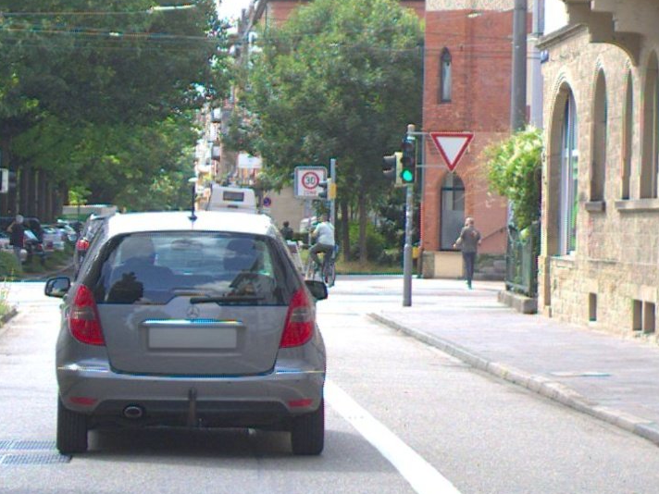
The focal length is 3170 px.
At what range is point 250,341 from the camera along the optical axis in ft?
65.5

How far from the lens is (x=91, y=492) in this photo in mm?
17361

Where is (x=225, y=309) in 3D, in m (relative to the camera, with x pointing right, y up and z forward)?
(-0.65, -0.39, 19.90)

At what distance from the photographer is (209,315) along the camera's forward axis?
19881 mm

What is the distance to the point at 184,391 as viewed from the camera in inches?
779

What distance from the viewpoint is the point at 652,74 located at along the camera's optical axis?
143 ft

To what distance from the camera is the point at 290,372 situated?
1991cm

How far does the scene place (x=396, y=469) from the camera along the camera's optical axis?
1963 cm

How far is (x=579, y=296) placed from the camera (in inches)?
2036

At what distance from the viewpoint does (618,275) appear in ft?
152
